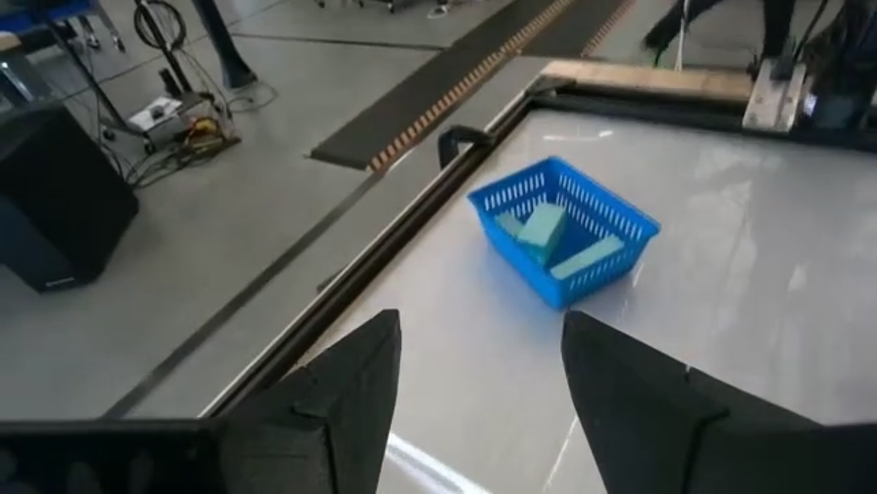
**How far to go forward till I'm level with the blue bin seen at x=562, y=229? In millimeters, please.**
350 mm

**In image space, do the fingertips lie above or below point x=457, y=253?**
Below

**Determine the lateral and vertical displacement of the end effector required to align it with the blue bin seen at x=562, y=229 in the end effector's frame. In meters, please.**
Right by 0.115 m, down by 0.083 m

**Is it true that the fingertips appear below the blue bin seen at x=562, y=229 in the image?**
Yes

